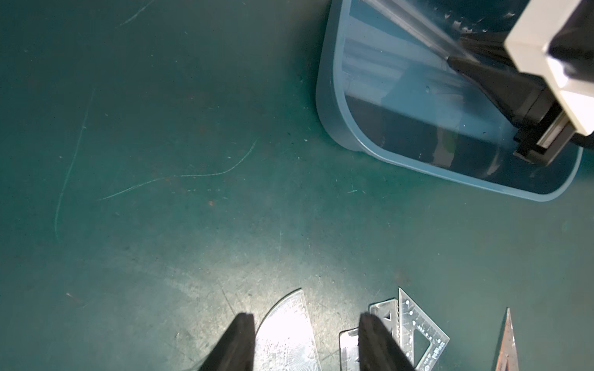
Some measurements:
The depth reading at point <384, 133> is 9.2 inches.
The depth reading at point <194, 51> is 7.4 inches.
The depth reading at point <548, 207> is 11.9 inches.
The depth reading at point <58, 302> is 6.9 inches.
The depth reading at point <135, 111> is 7.1 inches.
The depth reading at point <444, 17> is 9.5 inches.
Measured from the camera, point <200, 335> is 7.9 inches away.
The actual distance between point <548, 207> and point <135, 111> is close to 17.3 inches.
